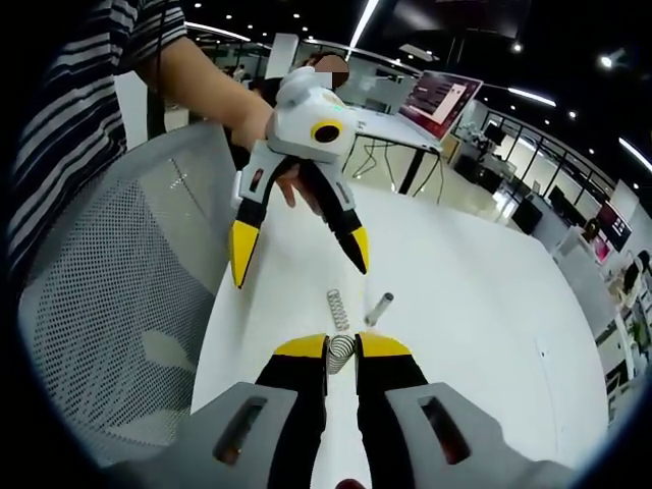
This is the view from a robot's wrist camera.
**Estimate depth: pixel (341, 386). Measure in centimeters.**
~18.7 centimeters.

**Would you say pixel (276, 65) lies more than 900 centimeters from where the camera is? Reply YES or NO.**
NO.

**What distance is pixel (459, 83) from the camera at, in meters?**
~0.415 meters.

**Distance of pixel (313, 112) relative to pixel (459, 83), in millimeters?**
~585 millimeters.

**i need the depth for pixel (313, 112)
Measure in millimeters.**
~152 millimeters.

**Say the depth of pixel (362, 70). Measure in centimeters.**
~393.4 centimeters.

